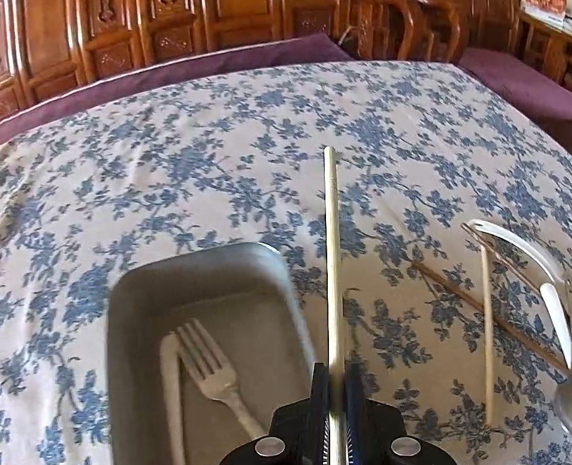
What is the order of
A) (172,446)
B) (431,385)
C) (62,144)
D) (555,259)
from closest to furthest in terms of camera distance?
(172,446), (431,385), (555,259), (62,144)

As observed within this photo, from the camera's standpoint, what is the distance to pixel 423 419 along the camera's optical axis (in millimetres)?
203

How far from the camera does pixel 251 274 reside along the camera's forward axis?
26.6cm

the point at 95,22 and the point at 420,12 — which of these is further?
the point at 95,22

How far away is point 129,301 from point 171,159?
0.798ft

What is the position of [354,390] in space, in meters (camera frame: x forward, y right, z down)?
(0.096, 0.019, 0.045)

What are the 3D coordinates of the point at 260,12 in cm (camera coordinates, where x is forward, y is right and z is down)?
(111.3, -11.2, -76.4)

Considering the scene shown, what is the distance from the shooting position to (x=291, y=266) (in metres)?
0.302

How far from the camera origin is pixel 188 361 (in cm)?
23.8

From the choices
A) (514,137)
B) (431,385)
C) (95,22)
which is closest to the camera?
(431,385)

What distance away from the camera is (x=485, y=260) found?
0.288m

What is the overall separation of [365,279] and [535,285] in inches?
6.31

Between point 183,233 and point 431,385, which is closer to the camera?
point 431,385

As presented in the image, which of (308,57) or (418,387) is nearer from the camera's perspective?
(418,387)

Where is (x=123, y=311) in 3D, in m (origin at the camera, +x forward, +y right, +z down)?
(0.232, -0.113, 0.050)

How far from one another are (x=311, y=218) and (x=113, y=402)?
0.233 meters

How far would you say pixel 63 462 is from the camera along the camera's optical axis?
0.617ft

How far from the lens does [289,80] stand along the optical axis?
59.9 centimetres

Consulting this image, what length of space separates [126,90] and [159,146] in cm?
67.0

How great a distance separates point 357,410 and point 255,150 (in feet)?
1.249

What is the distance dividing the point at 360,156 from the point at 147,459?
36.4 cm

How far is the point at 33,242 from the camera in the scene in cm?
34.8

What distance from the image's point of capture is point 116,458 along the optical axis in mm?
150
